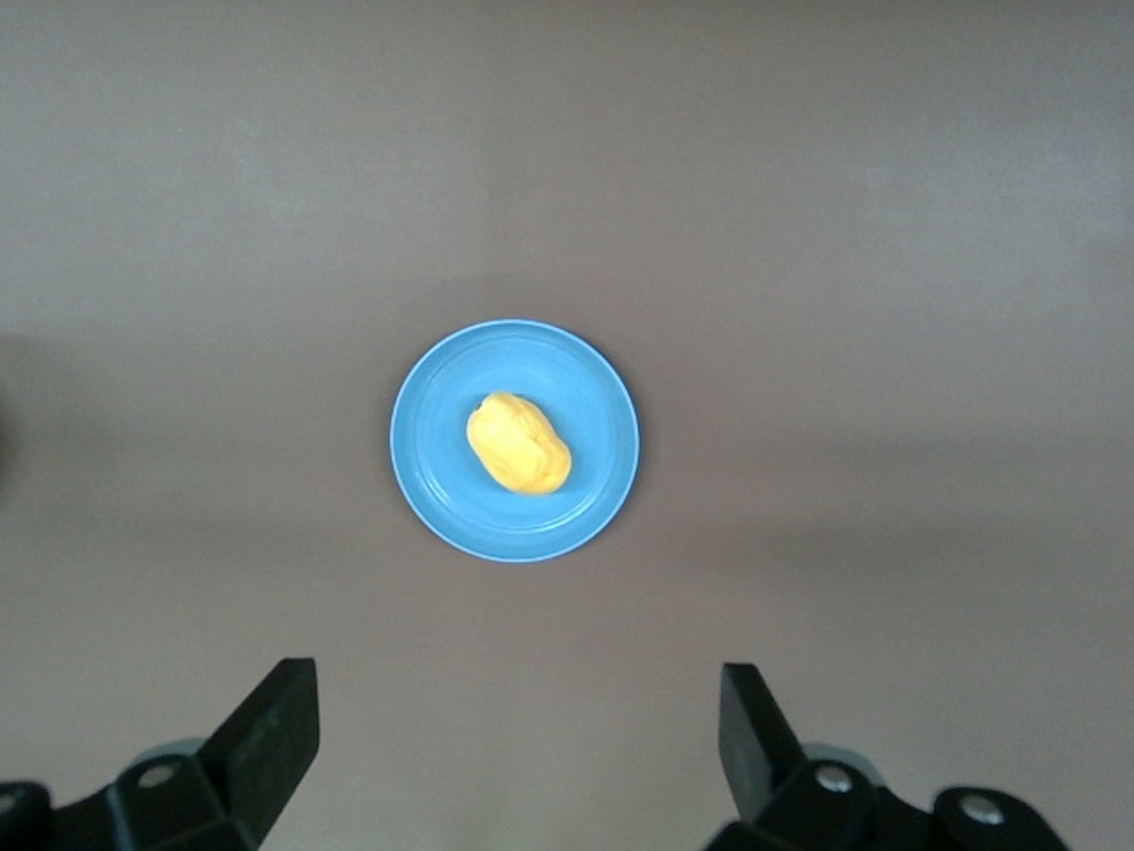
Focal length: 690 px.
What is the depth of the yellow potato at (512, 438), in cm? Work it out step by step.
Actual size ≈ 8.8 cm
Edge pixels: (485, 400), (551, 492)
Size in pixels = √((551 - 485)² + (492 - 400)²) = 113 px
Distance = focal length × actual size / size in pixels = 690 × 8.8 / 113 = 53.7 cm
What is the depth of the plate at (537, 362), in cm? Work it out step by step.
Actual size ≈ 19.9 cm
Edge pixels: (390, 440), (638, 440)
Size in pixels = 638 - 390 = 248 px
Distance = focal length × actual size / size in pixels = 690 × 19.9 / 248 = 55.4 cm
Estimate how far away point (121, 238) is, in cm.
55.0
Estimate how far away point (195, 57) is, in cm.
52.3
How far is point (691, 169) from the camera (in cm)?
52.5
